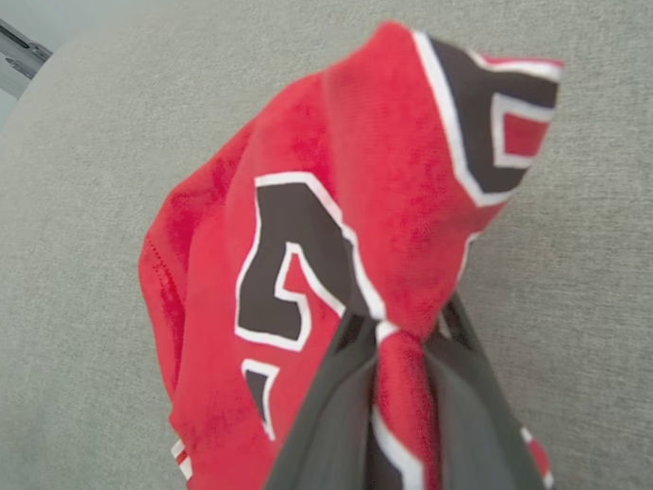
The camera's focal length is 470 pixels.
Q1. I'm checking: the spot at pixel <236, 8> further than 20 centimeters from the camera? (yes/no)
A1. Yes.

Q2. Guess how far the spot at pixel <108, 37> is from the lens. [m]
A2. Roughly 0.524 meters.

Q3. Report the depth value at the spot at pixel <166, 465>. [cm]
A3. Roughly 24.7 centimeters.

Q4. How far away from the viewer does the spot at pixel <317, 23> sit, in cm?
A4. Roughly 31.3 centimeters.

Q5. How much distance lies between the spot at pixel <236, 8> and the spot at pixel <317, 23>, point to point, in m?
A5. Roughly 0.109 meters.

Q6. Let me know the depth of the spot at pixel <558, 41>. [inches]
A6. Roughly 8.1 inches.

